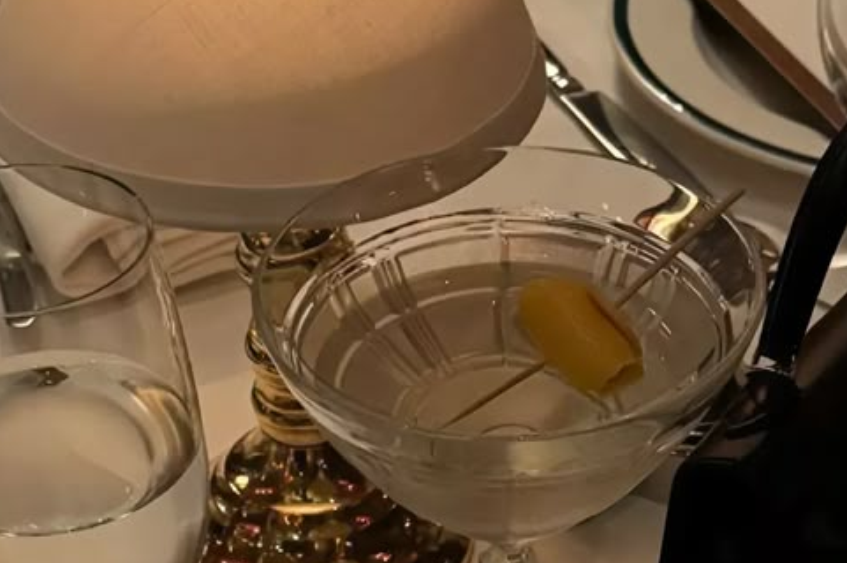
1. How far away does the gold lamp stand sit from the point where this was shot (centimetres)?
81 cm
